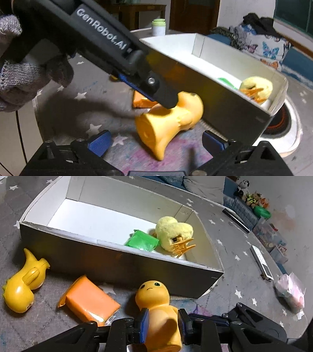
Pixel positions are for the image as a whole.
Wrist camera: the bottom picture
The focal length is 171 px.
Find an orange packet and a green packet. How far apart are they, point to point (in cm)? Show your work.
Orange packet: at (89, 302), depth ≈ 17.2 cm
Green packet: at (140, 242), depth ≈ 26.5 cm
Offset across the image ≈ 9.2 cm
Depth offset = 26.5 - 17.2 = 9.3 cm
Distance = sqrt(offset across the image^2 + depth offset^2) = sqrt(9.2^2 + 9.3^2) = 13.1 cm
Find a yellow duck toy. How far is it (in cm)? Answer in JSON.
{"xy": [21, 286], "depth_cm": 13.0}
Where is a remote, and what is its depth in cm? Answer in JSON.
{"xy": [262, 263], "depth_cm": 51.5}
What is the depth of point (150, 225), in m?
0.36
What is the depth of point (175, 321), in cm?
16.4
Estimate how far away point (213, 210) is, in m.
0.67
